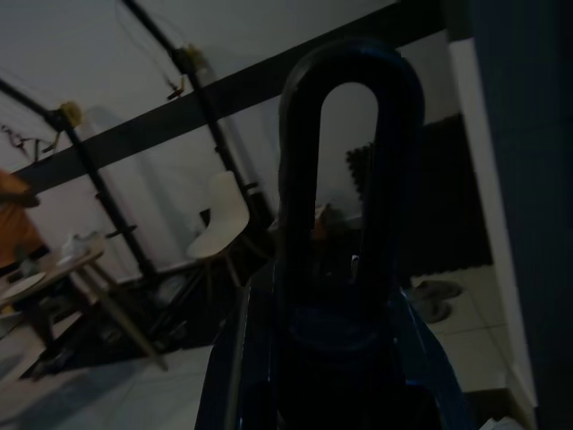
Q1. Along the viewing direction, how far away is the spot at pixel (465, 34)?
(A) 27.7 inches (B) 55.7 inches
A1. A

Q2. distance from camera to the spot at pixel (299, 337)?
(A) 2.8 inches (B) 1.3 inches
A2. A

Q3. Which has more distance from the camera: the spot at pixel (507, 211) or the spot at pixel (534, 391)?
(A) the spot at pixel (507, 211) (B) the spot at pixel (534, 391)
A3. B

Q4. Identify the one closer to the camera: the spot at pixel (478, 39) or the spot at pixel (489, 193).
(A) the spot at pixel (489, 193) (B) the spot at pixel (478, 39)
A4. B

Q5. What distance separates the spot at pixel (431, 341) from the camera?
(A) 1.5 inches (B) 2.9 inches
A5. B

